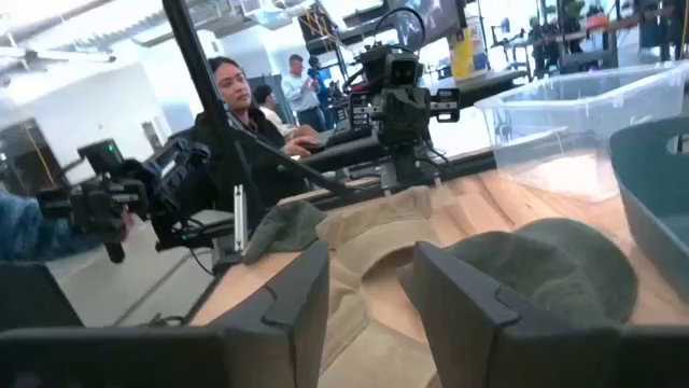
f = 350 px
With the gripper as reference, the hat at pixel (553, 260) sits to the right.
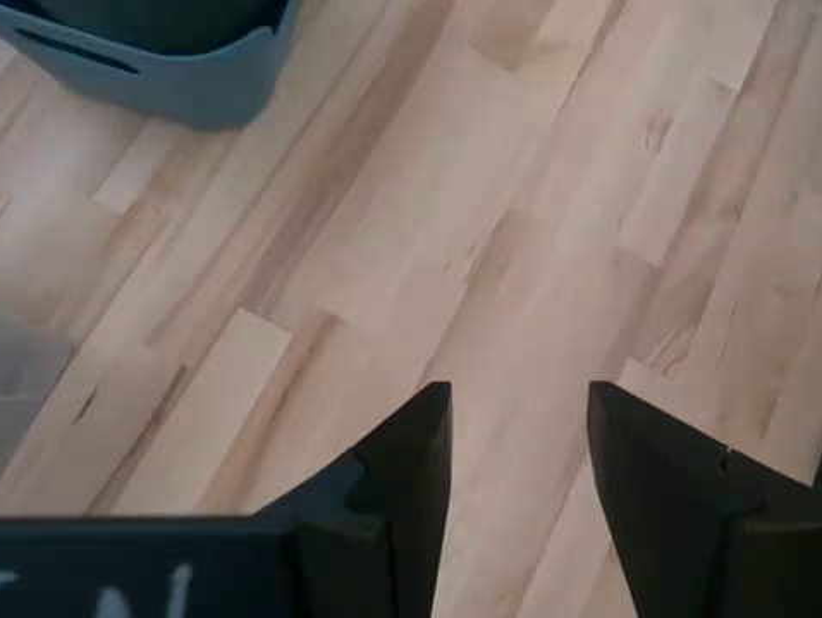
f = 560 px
With the gripper as reference, the teal bin at pixel (202, 90) sits to the left.
